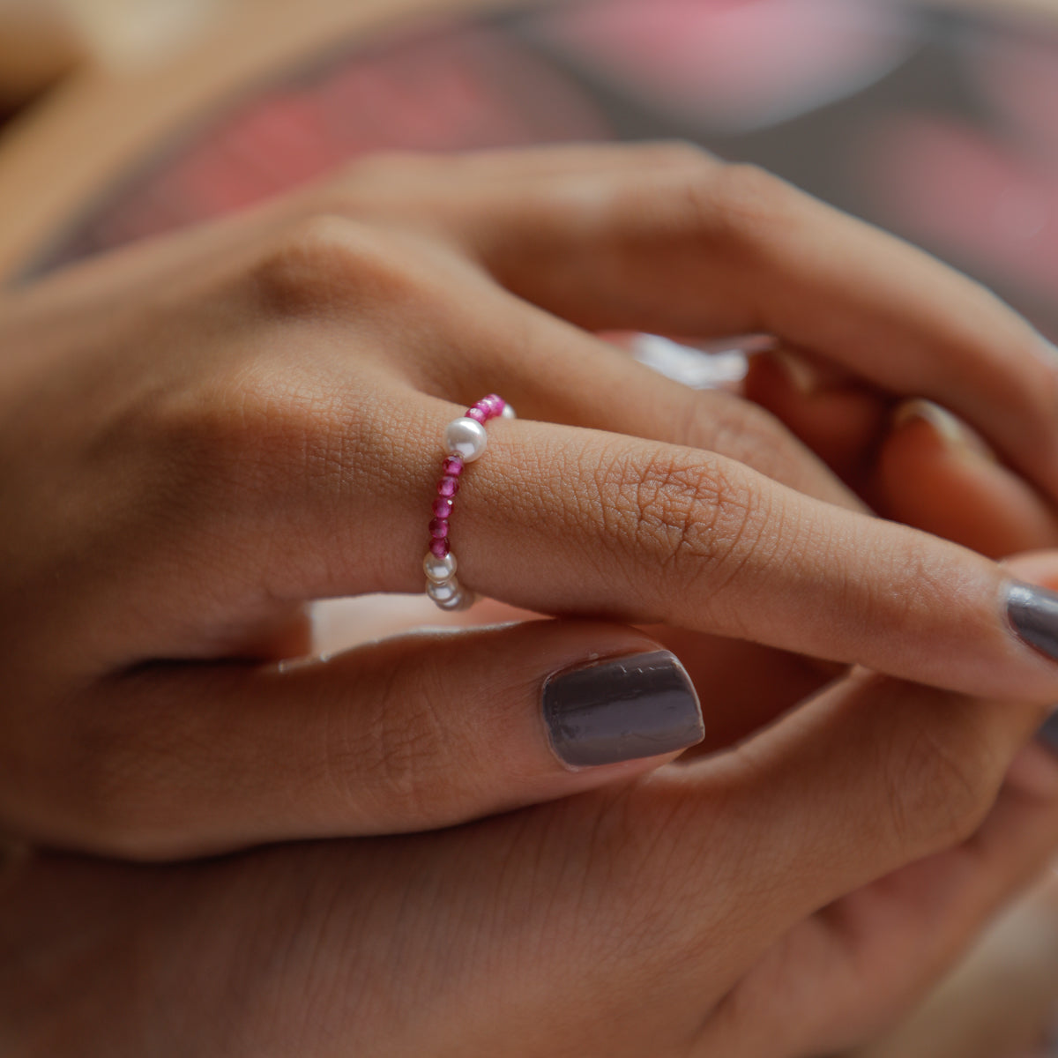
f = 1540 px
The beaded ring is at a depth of 13.9 centimeters.
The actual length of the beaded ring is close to 1.9 centimeters.
